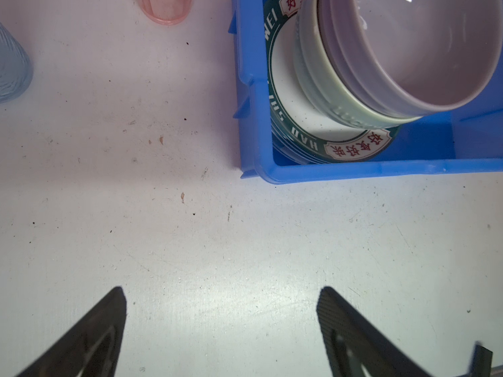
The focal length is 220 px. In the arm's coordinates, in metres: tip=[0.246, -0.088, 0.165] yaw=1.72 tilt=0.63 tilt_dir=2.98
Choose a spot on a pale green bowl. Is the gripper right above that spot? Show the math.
Pale green bowl: pixel (327, 81)
Where the gripper would land: (188, 242)
Offset right in the picture ≈ 0.103 m
Offset up in the picture ≈ 0.131 m
Picture right, in the arm's axes = (cos(yaw), sin(yaw)) = (cos(1.72), sin(1.72)) = (-0.149, 0.989)
Picture up, in the arm's axes = (-sin(yaw), cos(yaw)) = (-0.989, -0.149)
Move = offset right × picture right + offset up × picture up = 0.103 × (-0.149, 0.989) + 0.131 × (-0.989, -0.149) = (-0.145, 0.082) m
Goal = tip + move = (0.246, -0.088) + (-0.145, 0.082) = (0.101, -0.006) m
Distance to move = √((-0.145)² + 0.082²) = 0.167 m
Lined up (within 0.02 m)? 0.167 ≥ 0.02, so no
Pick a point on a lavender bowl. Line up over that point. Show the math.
Lavender bowl: pixel (420, 46)
Where the gripper would land: (188, 242)
Offset right in the picture ≈ 0.210 m
Offset up in the picture ≈ 0.179 m
Picture right, in the arm's axes = (cos(yaw), sin(yaw)) = (cos(1.72), sin(1.72)) = (-0.149, 0.989)
Picture up, in the arm's axes = (-sin(yaw), cos(yaw)) = (-0.989, -0.149)
Move = offset right × picture right + offset up × picture up = 0.210 × (-0.149, 0.989) + 0.179 × (-0.989, -0.149) = (-0.208, 0.181) m
Goal = tip + move = (0.246, -0.088) + (-0.208, 0.181) = (0.038, 0.093) m
Distance to move = √((-0.208)² + 0.181²) = 0.276 m
Lined up before the move (within 0.02 m)? 0.276 ≥ 0.02, so no
